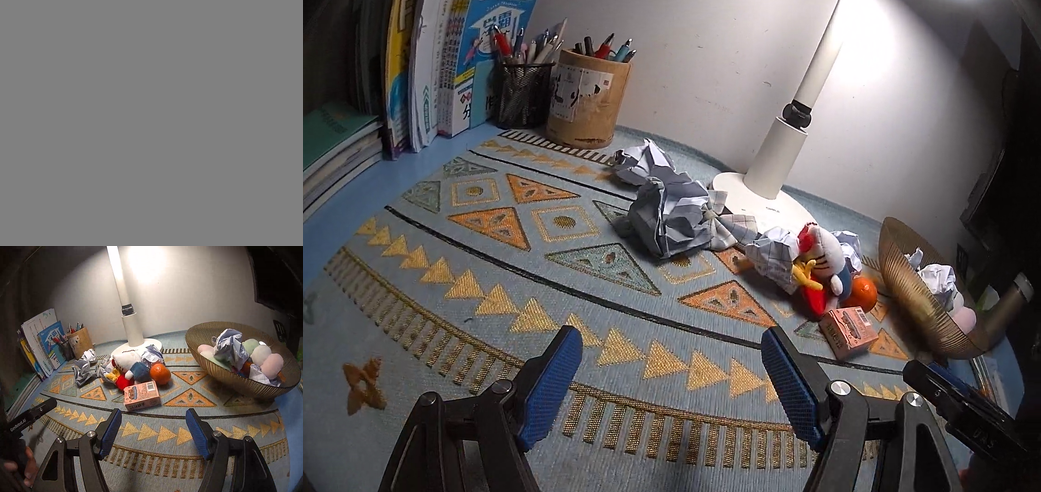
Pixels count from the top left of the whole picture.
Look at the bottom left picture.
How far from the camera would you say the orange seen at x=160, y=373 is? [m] 0.200 meters.
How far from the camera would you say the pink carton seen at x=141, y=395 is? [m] 0.184 meters.
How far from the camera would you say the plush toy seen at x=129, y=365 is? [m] 0.213 meters.
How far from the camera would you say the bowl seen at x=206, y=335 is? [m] 0.263 meters.
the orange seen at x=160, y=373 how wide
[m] 0.042 meters.
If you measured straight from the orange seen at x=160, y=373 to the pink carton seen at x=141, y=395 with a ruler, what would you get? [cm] 5.0 centimeters.
